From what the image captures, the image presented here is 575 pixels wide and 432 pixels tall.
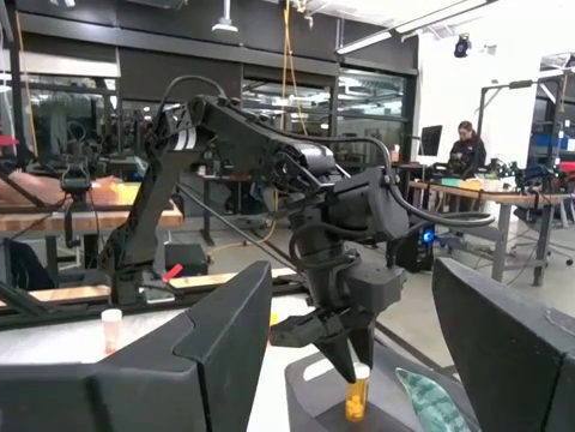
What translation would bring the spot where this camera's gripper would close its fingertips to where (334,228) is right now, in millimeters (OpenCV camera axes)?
(29, -5, 294)

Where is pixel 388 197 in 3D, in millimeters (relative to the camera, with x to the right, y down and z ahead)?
(102, -19, 382)

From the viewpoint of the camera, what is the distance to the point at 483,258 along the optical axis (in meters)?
3.723

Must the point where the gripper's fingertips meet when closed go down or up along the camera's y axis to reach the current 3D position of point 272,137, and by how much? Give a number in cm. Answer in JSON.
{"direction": "up", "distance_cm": 10.9}

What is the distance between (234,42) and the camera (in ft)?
16.780

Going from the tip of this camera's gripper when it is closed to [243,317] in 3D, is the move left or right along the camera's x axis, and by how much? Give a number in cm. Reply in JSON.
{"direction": "left", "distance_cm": 2.9}

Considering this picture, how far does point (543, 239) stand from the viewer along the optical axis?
3369mm

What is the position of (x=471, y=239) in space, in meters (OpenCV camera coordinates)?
(1.893, 0.240, 3.839)

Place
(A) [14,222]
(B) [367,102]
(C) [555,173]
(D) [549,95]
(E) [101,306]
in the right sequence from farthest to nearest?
(B) [367,102]
(D) [549,95]
(C) [555,173]
(A) [14,222]
(E) [101,306]

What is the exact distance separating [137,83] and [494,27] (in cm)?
467.1

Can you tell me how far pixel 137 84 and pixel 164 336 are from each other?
543.4 cm

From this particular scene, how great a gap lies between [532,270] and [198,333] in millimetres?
4320

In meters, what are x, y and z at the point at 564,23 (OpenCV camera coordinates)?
(3.514, -2.440, 4.577)

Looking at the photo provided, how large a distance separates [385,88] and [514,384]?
6016 millimetres

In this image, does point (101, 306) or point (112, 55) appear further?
point (112, 55)

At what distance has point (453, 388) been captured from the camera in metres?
0.413

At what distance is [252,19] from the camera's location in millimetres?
5139

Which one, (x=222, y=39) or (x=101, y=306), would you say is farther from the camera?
(x=222, y=39)

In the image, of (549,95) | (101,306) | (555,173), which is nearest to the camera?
(101,306)

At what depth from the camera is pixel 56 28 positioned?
472.0cm

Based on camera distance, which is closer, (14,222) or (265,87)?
(14,222)

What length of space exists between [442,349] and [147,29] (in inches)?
190.16

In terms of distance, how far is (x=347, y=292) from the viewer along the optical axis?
40.2cm

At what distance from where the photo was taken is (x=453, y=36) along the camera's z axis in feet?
17.097

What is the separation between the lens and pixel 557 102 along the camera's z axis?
452.3 centimetres

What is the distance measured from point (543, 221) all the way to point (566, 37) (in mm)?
3118

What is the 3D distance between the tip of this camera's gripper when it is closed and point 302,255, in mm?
324
